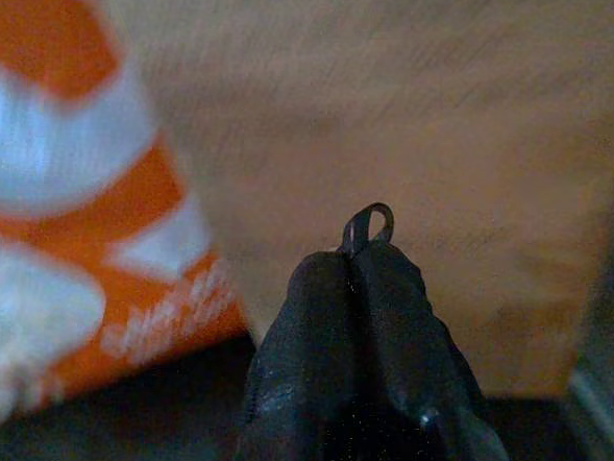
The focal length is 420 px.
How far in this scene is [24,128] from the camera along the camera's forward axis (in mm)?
186

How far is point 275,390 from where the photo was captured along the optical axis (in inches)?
2.30

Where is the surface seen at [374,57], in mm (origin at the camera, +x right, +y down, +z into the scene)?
(21, -53, 128)

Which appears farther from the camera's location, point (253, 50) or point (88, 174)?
point (88, 174)

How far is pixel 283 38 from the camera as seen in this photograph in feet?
0.426

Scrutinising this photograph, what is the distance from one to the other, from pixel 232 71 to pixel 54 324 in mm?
201

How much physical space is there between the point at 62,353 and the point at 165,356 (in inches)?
2.44

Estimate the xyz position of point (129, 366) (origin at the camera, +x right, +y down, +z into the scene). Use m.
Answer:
(-0.119, 0.091, 0.283)

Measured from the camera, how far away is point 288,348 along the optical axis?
0.205ft

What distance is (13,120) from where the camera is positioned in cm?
18.3

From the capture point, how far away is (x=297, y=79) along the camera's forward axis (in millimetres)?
138

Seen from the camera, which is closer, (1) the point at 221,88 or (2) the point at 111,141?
(1) the point at 221,88

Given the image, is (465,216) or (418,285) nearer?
(418,285)

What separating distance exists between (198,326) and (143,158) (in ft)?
0.386

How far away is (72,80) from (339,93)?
0.123 meters

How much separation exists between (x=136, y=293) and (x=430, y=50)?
20.5 cm

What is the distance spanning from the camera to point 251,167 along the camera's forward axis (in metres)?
0.164

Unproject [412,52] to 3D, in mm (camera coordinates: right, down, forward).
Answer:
(32, -54, 125)

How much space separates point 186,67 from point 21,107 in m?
0.091

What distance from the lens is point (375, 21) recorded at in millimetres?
121

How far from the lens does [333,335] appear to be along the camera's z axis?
64mm

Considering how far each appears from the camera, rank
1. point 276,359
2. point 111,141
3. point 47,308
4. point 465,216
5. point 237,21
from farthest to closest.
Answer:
1. point 47,308
2. point 111,141
3. point 465,216
4. point 237,21
5. point 276,359

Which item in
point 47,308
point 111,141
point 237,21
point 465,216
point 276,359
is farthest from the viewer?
point 47,308
